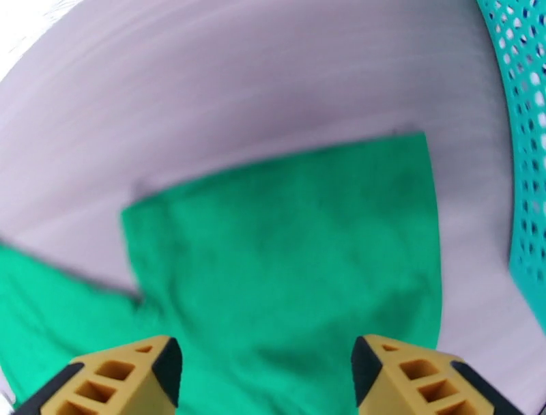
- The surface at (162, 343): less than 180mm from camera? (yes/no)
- Yes
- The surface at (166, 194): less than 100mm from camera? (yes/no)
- No
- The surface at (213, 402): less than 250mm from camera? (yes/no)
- Yes
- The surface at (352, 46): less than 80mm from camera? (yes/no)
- No
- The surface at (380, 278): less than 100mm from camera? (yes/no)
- No
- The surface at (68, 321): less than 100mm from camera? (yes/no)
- No
